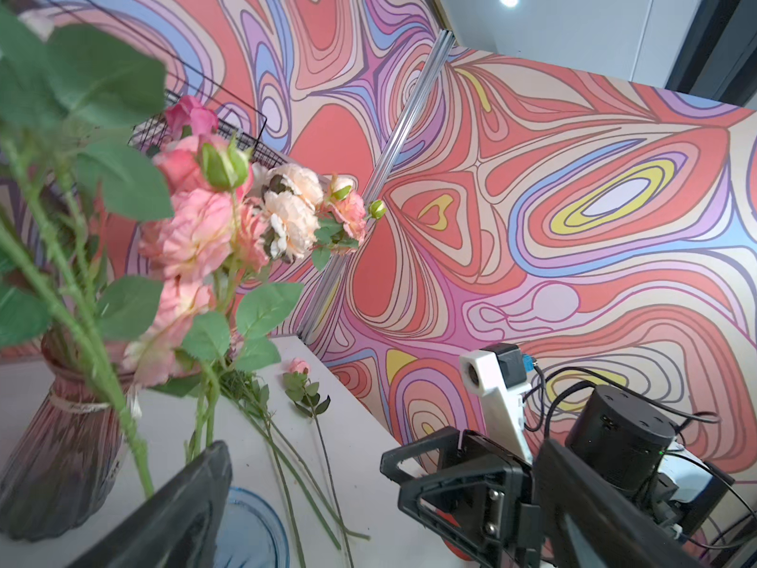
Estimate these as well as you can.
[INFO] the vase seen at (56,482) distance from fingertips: 0.44 metres
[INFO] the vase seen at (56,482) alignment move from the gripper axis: left: 0.34 metres; down: 0.24 metres
